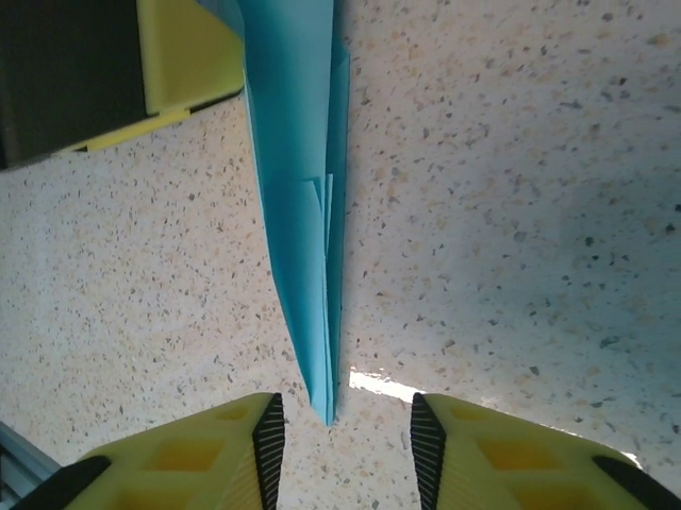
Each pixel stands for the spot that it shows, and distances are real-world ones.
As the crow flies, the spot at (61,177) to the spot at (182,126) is 122 mm.
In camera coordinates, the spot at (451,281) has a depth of 135 mm.
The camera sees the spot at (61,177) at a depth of 263 mm.
